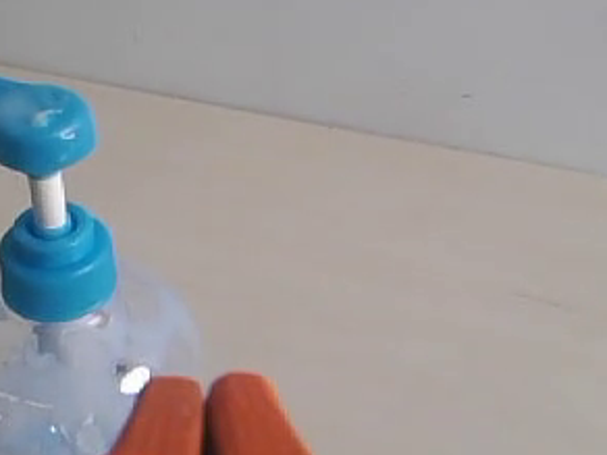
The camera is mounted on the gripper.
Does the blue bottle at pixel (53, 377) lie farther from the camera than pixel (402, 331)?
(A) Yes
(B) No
(B)
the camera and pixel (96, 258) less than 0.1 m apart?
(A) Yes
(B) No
(B)
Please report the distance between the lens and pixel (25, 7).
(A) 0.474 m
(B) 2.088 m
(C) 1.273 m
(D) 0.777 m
(D)
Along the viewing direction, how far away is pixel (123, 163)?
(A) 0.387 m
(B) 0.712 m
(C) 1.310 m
(B)
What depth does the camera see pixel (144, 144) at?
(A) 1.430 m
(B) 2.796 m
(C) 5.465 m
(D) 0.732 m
(D)
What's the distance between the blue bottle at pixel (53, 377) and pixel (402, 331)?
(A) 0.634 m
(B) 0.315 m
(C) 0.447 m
(B)
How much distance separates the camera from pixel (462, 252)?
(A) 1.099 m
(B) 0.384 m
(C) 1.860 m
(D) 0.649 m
(D)
